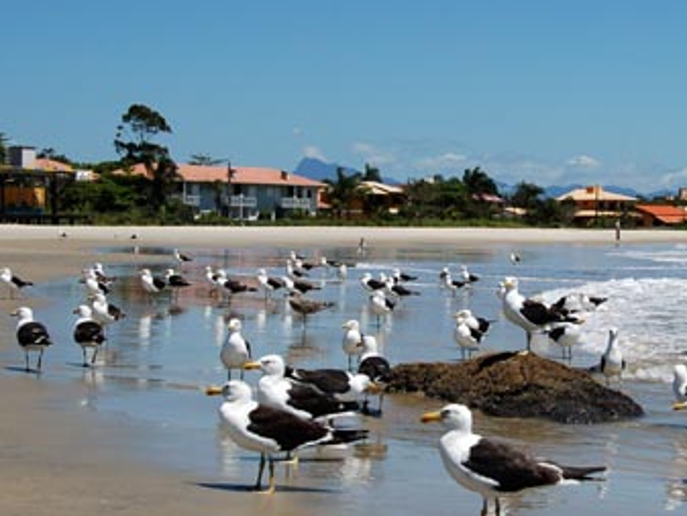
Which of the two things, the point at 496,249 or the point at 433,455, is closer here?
the point at 433,455

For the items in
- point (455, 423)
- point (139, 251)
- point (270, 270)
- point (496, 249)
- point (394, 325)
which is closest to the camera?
point (455, 423)

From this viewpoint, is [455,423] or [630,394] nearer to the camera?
[455,423]

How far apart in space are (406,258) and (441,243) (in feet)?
61.9

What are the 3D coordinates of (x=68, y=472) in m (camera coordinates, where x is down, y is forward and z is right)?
(1.56, 9.28, -1.99)

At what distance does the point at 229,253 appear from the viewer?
54.6 m

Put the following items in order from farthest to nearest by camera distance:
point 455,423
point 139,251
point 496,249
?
1. point 496,249
2. point 139,251
3. point 455,423

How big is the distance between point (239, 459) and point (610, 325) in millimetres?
14290

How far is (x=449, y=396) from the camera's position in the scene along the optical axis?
13.8m

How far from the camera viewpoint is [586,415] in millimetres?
12701

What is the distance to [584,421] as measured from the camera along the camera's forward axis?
41.4ft

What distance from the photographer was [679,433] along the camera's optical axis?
1221cm

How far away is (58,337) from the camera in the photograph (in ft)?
64.8

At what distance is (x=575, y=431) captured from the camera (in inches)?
479

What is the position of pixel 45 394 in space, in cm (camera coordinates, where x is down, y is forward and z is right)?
(146, 1367, -318)

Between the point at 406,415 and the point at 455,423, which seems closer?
the point at 455,423

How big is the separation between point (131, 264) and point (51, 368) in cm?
2808

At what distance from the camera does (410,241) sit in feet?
245

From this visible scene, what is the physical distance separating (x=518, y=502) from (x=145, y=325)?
575 inches

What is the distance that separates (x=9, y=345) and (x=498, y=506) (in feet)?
40.2

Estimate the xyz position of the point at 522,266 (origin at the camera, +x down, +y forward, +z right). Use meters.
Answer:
(0.35, 48.75, 7.23)

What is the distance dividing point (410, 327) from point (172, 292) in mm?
9146

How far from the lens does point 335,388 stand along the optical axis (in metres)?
12.8
